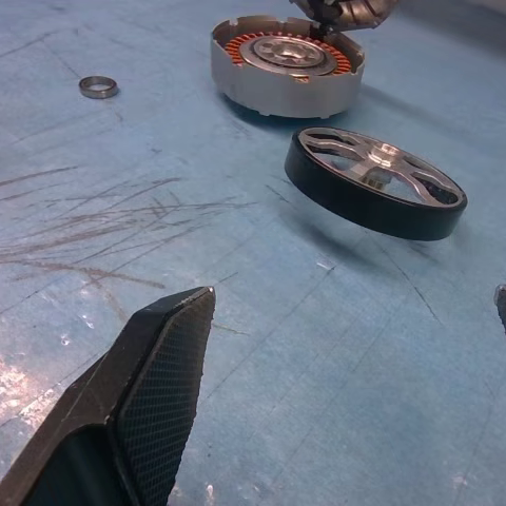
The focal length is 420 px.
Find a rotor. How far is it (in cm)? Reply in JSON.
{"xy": [375, 192], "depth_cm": 16.0}
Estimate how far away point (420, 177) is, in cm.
19.4
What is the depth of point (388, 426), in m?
0.137
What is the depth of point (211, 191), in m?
0.200
